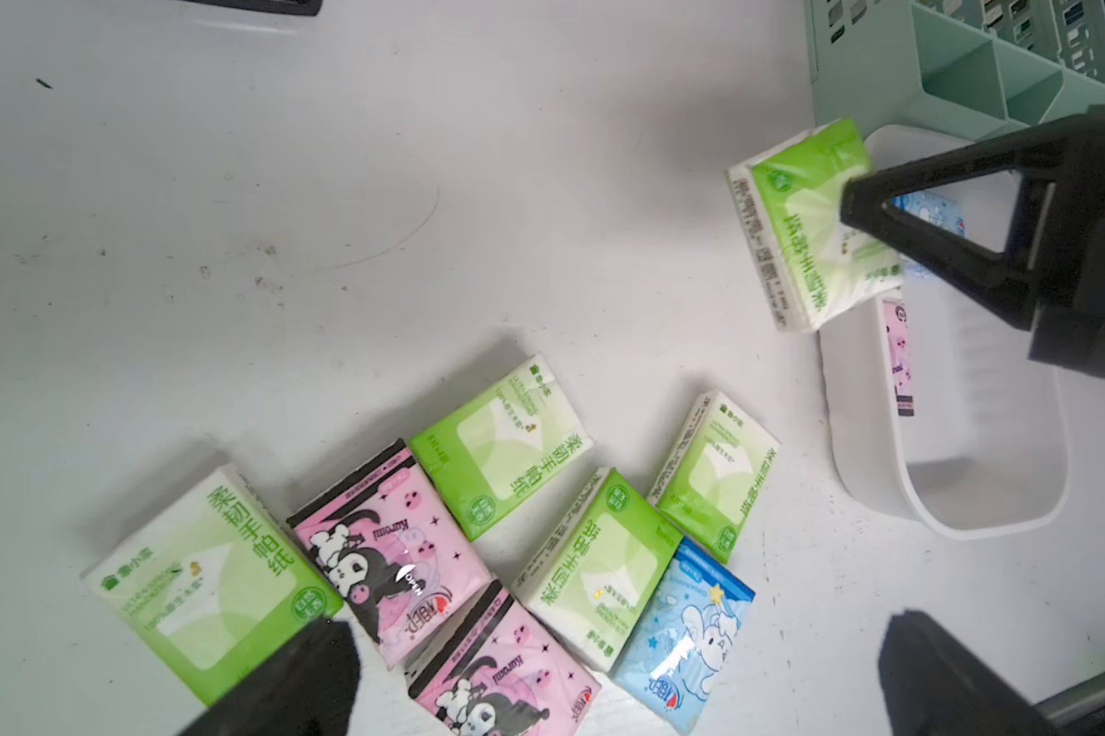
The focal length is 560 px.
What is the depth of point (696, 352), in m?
0.35
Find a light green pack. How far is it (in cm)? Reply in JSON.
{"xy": [208, 582], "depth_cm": 21.3}
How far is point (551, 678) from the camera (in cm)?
25.5
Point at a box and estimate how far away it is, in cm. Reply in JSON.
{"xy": [585, 585], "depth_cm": 26.7}
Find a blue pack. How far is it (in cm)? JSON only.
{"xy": [679, 644], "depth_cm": 28.0}
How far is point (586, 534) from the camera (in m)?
0.27
